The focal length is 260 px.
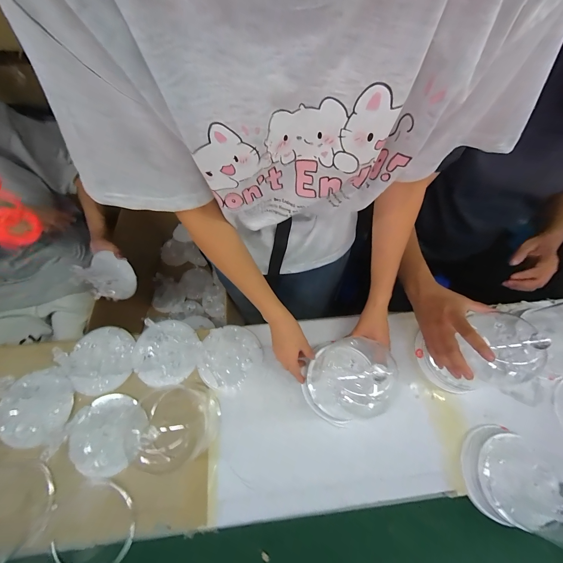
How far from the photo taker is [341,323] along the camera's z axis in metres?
0.610

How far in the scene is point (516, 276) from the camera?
56.2cm

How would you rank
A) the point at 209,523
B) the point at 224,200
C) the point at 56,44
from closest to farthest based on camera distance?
the point at 56,44 → the point at 224,200 → the point at 209,523

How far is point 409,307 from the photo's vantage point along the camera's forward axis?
1.948ft

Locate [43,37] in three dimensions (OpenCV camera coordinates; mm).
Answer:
(-162, -167, 178)

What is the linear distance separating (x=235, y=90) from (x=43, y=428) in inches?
25.07

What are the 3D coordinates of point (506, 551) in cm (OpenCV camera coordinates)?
(40.0, 48.0, 46.3)

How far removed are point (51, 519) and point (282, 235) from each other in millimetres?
617

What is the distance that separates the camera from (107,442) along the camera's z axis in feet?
1.526

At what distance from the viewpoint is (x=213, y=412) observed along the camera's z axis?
50.4 centimetres

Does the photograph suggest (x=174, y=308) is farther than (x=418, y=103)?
Yes

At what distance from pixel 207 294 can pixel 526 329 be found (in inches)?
36.77

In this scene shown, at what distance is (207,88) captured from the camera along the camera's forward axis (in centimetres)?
20.0

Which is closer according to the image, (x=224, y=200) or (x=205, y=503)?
(x=224, y=200)

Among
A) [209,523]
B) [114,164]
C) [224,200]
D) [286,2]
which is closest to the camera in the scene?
[286,2]

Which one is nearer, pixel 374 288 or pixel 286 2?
pixel 286 2

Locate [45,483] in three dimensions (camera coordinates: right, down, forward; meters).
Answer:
(-0.432, 0.369, 0.477)

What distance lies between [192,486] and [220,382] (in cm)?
17.5

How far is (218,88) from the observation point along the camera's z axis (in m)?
0.201

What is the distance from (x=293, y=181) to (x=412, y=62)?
151mm

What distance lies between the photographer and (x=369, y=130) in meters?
0.236

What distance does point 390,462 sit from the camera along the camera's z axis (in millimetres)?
468

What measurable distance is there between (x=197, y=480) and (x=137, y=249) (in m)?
0.740
